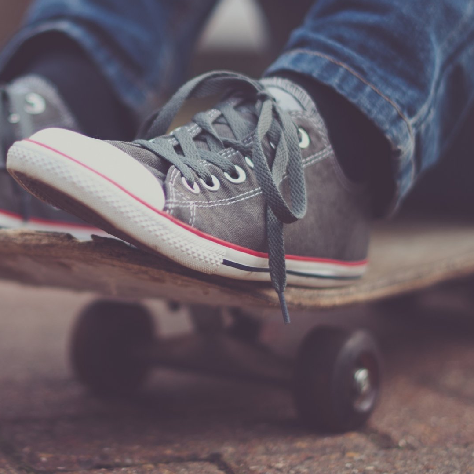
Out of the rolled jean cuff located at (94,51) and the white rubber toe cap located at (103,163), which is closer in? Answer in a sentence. The white rubber toe cap is nearer.
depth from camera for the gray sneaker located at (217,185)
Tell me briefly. Approximately 639 mm.
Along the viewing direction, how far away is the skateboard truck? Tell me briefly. Estimated at 765 mm.
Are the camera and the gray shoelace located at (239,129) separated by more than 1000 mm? No
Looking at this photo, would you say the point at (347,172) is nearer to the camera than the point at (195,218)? No
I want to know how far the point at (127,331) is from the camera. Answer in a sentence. The point at (127,331) sits about 806 mm away.
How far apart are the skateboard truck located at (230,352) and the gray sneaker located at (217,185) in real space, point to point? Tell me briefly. Around 169 mm, point to point.
